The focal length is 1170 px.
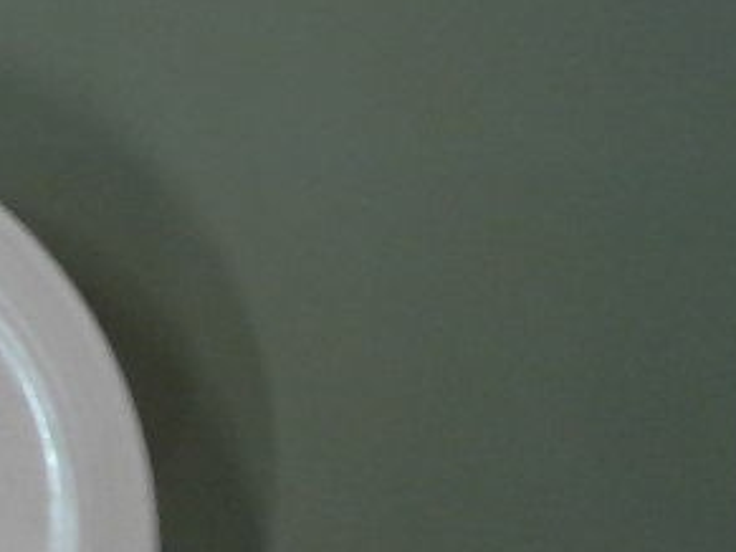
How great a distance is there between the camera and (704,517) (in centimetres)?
28.4

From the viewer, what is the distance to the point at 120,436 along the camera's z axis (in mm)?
252

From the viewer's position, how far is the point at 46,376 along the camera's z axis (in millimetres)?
267

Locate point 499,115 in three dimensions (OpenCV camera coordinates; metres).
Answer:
(0.031, -0.038, 0.277)

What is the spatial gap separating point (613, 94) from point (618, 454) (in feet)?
0.275

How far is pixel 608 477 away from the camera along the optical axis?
0.282 m

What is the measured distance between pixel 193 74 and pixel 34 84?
1.52 inches

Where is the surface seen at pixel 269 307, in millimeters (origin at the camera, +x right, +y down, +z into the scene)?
(-23, 7, 279)

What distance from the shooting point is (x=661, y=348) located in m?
0.281

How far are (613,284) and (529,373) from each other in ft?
0.093

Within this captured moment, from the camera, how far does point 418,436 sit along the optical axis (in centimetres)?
28.1

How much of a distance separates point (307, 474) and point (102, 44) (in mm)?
113

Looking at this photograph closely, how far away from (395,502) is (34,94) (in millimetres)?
130

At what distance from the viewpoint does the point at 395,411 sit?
0.921 feet

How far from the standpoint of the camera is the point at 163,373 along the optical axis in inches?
10.97

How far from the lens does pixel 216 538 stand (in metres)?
0.281

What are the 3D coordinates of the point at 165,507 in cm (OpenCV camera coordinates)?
(-4.8, 5.5, 28.0)

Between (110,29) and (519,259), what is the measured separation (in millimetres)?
112
